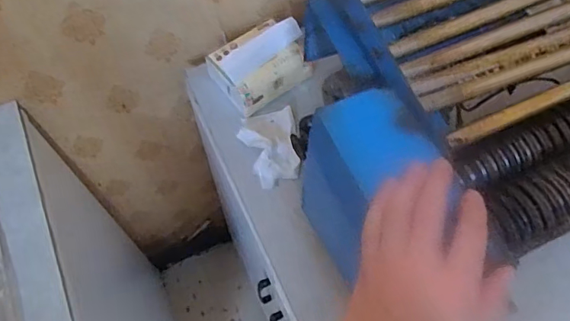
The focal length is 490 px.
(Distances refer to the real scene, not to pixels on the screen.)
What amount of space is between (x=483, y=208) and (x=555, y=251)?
0.324 meters

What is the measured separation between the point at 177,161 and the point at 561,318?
73.9 centimetres

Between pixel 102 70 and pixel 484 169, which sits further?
pixel 102 70

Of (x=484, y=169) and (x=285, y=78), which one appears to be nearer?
(x=484, y=169)

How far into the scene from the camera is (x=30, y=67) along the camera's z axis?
64.2cm

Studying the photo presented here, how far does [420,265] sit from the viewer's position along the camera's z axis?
0.330m

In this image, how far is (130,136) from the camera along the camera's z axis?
2.891ft

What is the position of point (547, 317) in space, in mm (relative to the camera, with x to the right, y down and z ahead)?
(300, 179, 575)

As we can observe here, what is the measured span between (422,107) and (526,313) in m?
0.317

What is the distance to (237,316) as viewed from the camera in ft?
4.642

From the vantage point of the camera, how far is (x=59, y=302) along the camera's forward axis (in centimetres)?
56.1

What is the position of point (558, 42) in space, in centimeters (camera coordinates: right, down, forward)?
(25.1, -10.9, 45.6)

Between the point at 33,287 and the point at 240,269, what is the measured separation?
0.900 meters

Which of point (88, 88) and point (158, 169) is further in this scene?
point (158, 169)

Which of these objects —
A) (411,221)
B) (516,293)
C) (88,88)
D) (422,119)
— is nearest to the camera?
(411,221)

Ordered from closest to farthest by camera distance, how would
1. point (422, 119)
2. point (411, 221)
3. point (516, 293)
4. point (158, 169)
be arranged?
point (411, 221) → point (422, 119) → point (516, 293) → point (158, 169)

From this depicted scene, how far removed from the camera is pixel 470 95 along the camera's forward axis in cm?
42.0

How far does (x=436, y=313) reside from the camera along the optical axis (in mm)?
315

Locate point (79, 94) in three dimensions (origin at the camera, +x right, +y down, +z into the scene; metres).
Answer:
(-0.306, -0.099, 0.725)

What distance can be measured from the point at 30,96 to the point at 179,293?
895 millimetres

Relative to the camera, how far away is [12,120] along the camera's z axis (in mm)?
653

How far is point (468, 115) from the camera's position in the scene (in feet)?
2.110

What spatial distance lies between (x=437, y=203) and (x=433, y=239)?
29 millimetres
